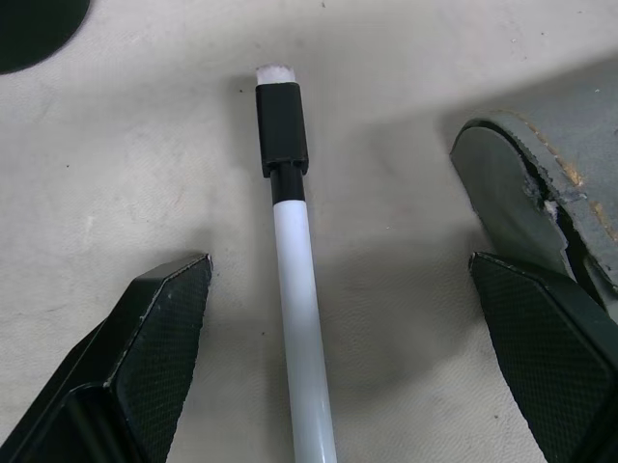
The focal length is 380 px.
Input: Roughly how much farther back than the thin white marker at [293, 253] is pixel [101, 114]? Report lengths in inches. Reply in plain English.
Output: In this image, pixel [101, 114] is behind the thin white marker at [293, 253] by roughly 0.9 inches.
Input: please estimate depth for pixel [443, 72]
Report lengths in inches. Reply in plain English.
Output: From where the picture was taken, pixel [443, 72] is about 4.9 inches away.
Input: Which object has the greater depth, pixel [489, 39] or pixel [302, 359]? Reply in plain English.
Output: Of pixel [489, 39] and pixel [302, 359], the one sitting further away is pixel [489, 39].
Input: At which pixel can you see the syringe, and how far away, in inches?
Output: I can't tell, because I don't see any syringe.
